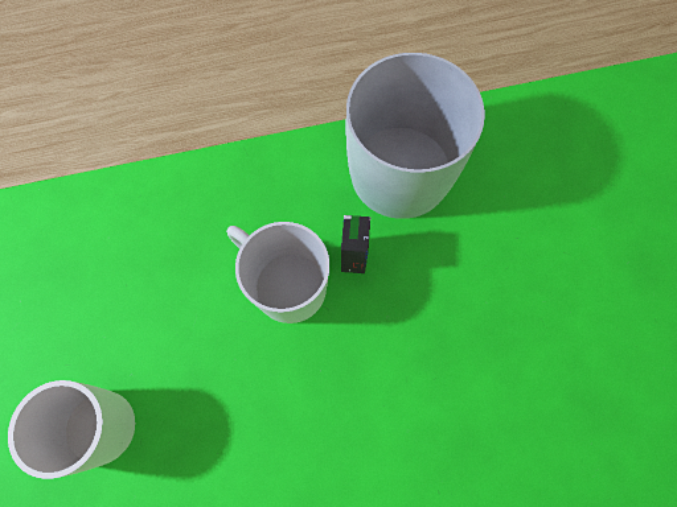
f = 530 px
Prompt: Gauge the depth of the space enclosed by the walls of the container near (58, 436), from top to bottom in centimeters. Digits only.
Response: 8

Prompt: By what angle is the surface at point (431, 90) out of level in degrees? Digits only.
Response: 89

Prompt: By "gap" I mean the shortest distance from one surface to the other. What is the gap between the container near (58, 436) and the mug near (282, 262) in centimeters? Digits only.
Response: 14

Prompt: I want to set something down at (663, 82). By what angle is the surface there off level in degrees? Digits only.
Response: 0

